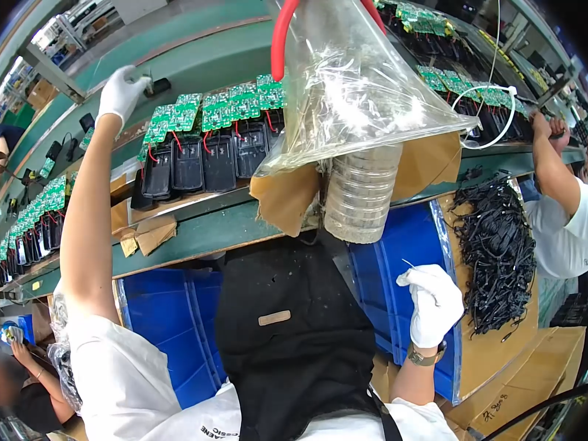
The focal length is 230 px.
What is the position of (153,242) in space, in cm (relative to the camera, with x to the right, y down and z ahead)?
(-24.2, 3.5, 33.1)

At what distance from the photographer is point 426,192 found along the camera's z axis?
370mm

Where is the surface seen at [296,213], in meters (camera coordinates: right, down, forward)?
(0.003, -0.010, 0.320)

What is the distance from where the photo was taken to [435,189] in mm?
371

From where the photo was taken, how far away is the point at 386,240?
0.650m

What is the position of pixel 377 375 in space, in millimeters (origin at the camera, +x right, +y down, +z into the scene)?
(368, 652, 745)

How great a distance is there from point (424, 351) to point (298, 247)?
351 mm

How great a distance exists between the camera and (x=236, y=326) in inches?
15.33

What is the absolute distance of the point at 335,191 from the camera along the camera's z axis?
0.660 ft

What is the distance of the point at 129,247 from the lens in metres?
0.329

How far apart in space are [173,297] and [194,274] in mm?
172

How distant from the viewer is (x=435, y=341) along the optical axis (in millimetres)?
228

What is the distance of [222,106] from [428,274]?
0.326m

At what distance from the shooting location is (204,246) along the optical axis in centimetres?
33.9

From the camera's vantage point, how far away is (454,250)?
0.356m
